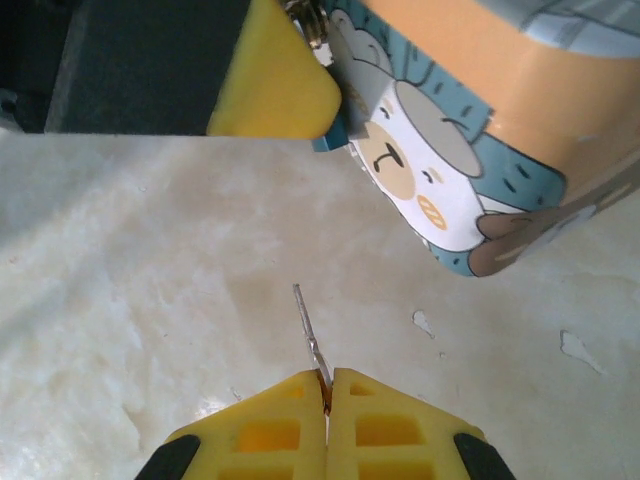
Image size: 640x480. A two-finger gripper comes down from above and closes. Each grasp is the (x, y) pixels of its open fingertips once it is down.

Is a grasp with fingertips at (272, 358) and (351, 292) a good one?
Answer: Yes

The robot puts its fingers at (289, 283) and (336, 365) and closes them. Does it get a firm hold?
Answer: Yes

